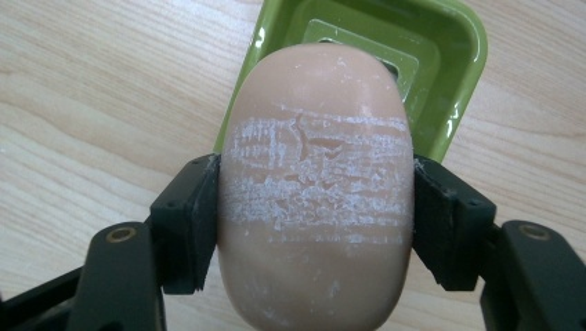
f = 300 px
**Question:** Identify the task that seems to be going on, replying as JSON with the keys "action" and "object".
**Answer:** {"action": "gripping, to pick up or put down", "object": "bar of soap"}

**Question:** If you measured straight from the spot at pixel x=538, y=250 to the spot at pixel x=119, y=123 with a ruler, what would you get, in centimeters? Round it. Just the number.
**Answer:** 18

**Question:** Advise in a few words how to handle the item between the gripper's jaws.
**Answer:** Grip its sides gently but securely.

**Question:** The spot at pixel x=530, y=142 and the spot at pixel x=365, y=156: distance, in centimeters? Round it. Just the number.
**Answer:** 15

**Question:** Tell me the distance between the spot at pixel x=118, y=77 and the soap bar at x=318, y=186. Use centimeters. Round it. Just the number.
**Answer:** 14

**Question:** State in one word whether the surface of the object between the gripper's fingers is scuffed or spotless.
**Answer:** Scuffed

